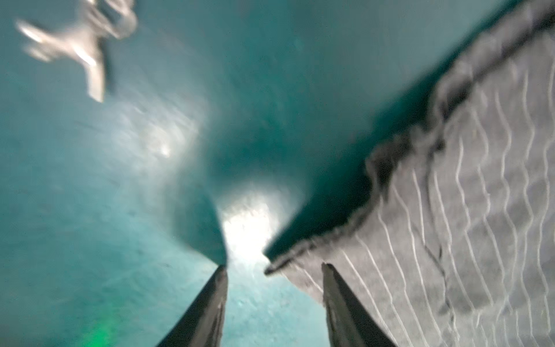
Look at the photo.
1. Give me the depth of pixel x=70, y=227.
The depth is 7.5cm.
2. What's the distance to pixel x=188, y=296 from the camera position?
Approximately 10.1cm.
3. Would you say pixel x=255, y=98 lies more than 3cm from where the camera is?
Yes
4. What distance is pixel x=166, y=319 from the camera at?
Looks like 10.6cm.
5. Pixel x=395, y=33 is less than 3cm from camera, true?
No
